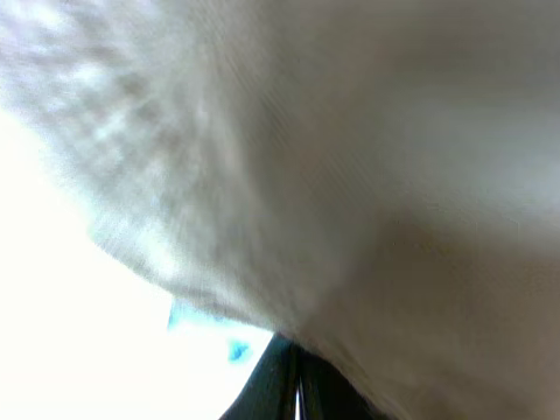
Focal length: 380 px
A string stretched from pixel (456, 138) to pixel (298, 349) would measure 0.073 meters.
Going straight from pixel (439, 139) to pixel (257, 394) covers 0.084 meters.
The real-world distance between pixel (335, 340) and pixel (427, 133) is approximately 0.079 meters.
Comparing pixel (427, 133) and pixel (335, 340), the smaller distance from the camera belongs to pixel (427, 133).
